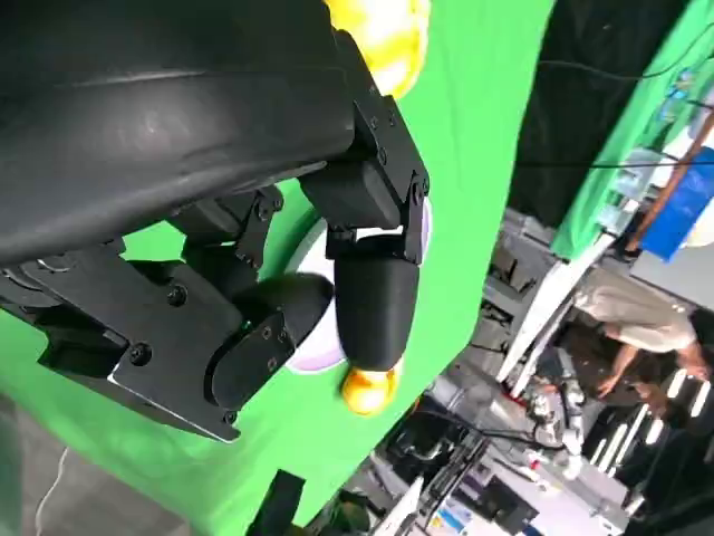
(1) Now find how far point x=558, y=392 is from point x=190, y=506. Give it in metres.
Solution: 2.759 metres
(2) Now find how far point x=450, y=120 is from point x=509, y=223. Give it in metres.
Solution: 0.750 metres
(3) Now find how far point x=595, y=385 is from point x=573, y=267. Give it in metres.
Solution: 1.576 metres
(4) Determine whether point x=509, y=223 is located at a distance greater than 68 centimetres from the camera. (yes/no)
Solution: Yes
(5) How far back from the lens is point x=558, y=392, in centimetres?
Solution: 272.7 centimetres
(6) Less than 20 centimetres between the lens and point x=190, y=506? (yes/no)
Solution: No
